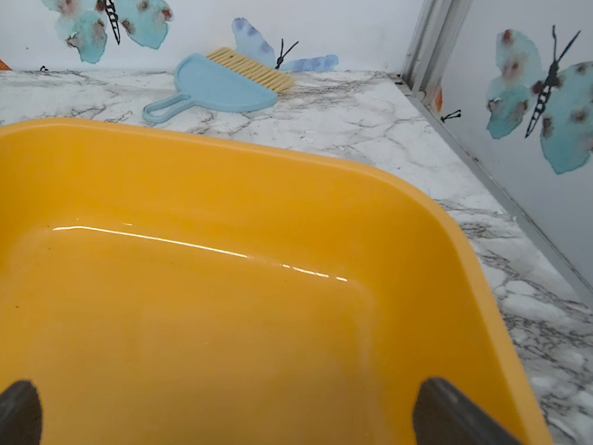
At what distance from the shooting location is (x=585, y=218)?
0.36 meters

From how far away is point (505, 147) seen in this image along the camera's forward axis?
42.5cm

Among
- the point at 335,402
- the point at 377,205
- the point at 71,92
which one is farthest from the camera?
the point at 71,92

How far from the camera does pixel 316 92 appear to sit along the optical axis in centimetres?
41.4

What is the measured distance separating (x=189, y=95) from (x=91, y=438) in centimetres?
28.4

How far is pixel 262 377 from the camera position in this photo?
7.60 inches

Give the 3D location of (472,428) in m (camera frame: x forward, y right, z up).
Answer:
(0.091, 0.033, -0.038)

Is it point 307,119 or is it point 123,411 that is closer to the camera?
point 123,411

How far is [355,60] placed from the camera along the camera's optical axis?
48.4 centimetres

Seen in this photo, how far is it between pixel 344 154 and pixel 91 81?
25.9 cm

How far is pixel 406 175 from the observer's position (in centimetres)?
33.8

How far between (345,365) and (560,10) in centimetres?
33.9

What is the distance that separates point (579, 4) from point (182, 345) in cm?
38.8

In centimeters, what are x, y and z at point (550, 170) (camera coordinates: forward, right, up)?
(38.5, 21.2, 4.5)

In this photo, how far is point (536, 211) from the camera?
400 mm

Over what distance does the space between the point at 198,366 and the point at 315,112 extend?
0.26 metres

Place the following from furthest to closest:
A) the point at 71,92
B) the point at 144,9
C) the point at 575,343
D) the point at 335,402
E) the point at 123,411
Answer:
the point at 144,9, the point at 71,92, the point at 575,343, the point at 335,402, the point at 123,411

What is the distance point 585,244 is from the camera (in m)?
0.36

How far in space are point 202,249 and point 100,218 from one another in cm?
6.6

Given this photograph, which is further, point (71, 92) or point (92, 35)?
point (92, 35)

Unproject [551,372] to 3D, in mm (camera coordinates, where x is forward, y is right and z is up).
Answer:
(239, 126, -70)

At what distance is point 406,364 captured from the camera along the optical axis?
0.20 m

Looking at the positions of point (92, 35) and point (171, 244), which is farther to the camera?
point (92, 35)
